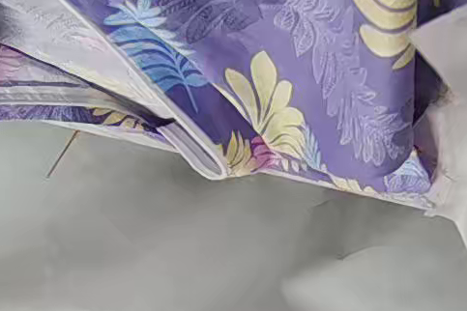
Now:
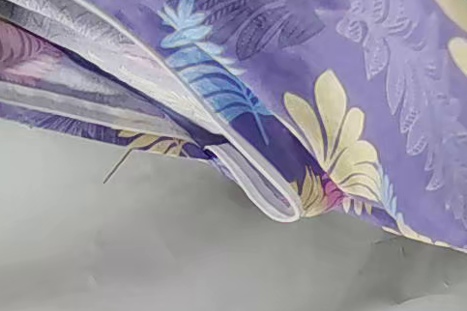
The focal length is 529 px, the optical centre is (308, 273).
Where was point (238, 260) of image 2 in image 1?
[189, 236]
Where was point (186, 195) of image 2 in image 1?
[131, 179]
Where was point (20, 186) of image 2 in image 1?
out of view
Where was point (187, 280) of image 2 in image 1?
[142, 260]
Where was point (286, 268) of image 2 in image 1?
[235, 238]
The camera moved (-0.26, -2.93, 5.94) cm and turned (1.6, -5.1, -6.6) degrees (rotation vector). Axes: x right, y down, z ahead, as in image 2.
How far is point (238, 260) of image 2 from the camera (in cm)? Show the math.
In image 1: (189, 236)
Lens distortion: small
Without the rotation = (189, 236) rotated by (-1.6, 5.1, 6.6) degrees = (242, 241)
Shift in y = 241 − 260 = -19 px
Pixels from centre = 241 − 273 = -32 px
Depth = (focal length × move down − pixels from centre × move ahead) / shift = (529 × (-2.93) − (-32) × 5.94) / (-19) = (-1549.97 − (-190.08)) / (-19) = -1359.89 / (-19) = 71.6 cm
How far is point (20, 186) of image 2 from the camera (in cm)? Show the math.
In image 1: out of view, so can't triangulate
Depth by eye ≈ 78.9 cm
